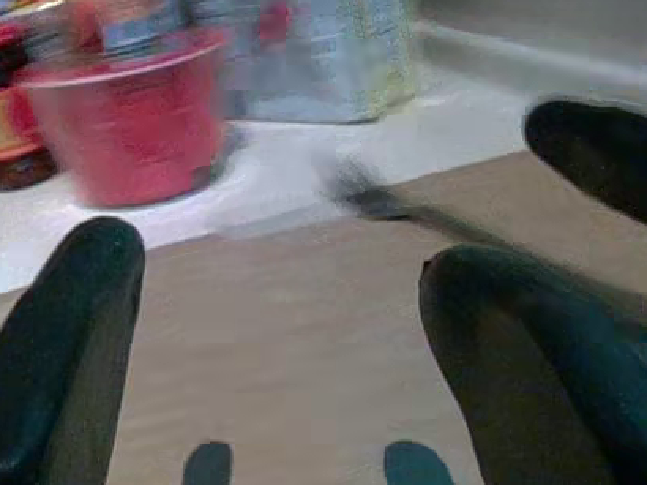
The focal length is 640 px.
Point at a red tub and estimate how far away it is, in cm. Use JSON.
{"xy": [134, 125], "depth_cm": 35.9}
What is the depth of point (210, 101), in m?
0.381
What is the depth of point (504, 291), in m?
0.081
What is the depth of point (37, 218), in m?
0.399
